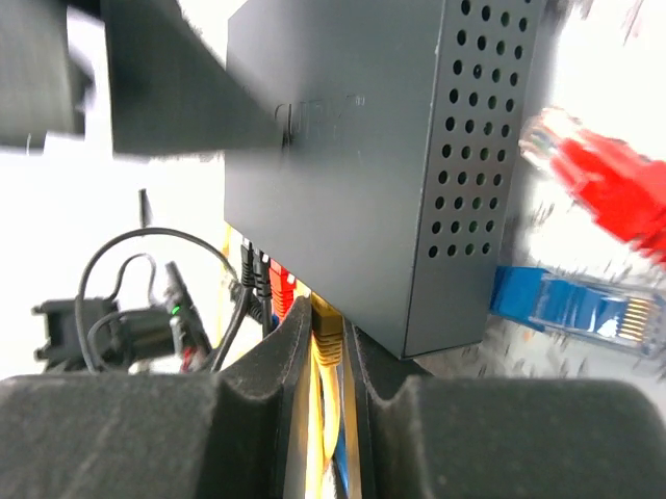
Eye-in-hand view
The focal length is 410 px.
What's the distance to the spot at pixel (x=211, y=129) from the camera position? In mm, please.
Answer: I'd estimate 142 millimeters.
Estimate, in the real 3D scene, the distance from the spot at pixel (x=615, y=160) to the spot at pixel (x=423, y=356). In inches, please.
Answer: Around 2.2 inches, point to point.
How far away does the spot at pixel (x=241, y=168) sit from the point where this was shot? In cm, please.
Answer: Somewhere near 19.0 centimeters.
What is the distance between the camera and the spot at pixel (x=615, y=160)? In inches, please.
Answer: Roughly 3.0 inches.
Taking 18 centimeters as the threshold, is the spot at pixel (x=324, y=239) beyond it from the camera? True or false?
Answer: False.
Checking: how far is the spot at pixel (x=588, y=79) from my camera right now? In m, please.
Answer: Close to 0.087 meters.
